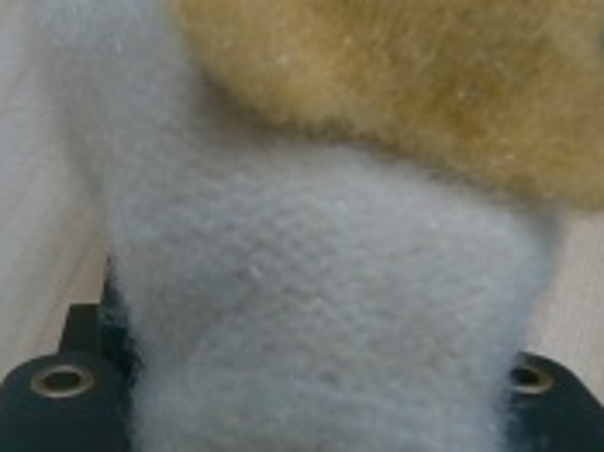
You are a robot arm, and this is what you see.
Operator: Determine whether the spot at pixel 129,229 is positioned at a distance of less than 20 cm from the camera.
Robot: Yes.
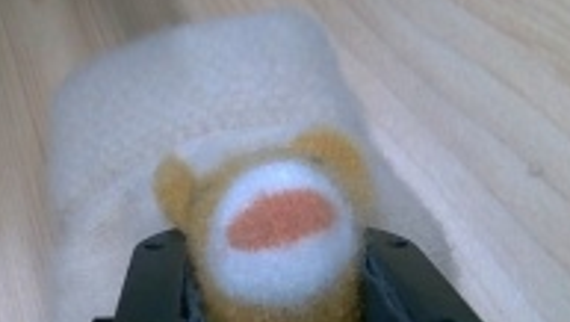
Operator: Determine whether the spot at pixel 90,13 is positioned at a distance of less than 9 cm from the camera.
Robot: No.
